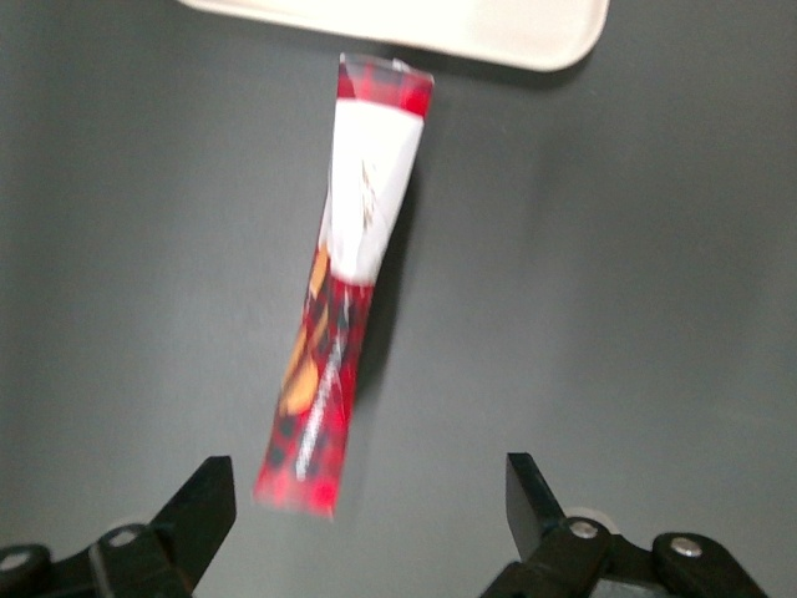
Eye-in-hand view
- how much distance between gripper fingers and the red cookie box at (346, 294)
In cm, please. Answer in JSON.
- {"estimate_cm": 7.0}
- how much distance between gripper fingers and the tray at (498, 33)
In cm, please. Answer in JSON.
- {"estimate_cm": 25.8}
